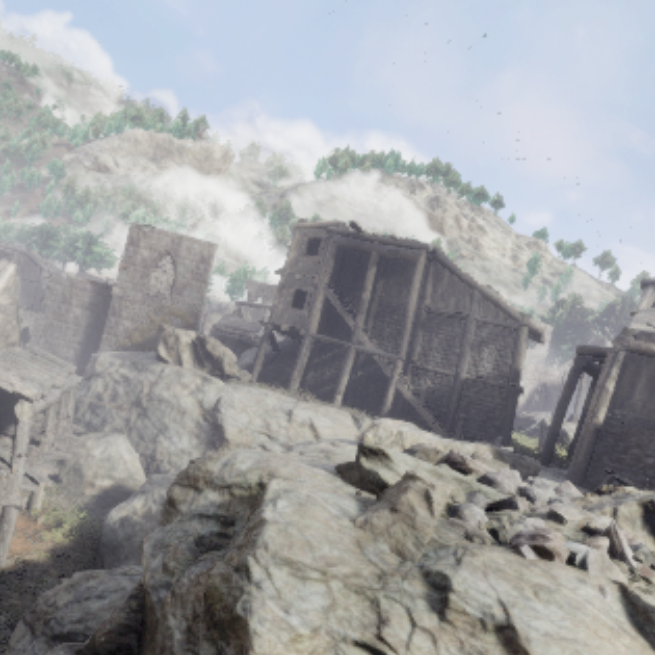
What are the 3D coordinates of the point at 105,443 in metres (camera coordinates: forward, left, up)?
(26.89, 9.43, -4.93)

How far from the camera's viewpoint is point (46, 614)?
11909 millimetres

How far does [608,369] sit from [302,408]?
39.8ft

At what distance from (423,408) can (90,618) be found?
22.1 meters

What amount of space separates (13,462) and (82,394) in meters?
12.9

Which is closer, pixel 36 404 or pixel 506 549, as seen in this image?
pixel 506 549

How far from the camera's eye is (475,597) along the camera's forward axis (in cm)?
728

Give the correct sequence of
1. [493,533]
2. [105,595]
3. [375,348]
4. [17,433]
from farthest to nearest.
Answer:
[375,348] > [17,433] > [105,595] > [493,533]

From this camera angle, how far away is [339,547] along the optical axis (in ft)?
25.1

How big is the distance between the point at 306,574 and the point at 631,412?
20.0 m

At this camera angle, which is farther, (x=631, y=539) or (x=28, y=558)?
(x=28, y=558)

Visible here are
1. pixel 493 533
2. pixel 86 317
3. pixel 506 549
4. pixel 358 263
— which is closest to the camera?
pixel 506 549

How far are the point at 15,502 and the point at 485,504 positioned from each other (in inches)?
499

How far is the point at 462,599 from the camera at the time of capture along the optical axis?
7232mm

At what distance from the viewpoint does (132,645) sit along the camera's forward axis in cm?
922

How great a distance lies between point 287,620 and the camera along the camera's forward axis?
22.0 feet

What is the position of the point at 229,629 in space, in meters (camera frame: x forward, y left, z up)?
(6.93, 1.07, -3.18)

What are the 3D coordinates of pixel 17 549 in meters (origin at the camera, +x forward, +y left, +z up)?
(19.42, 9.60, -6.89)

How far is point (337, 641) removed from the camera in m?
6.89

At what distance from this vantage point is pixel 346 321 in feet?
109

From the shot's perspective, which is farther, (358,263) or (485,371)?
(358,263)

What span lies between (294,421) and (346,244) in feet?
32.4

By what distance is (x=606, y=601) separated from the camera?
7.87m
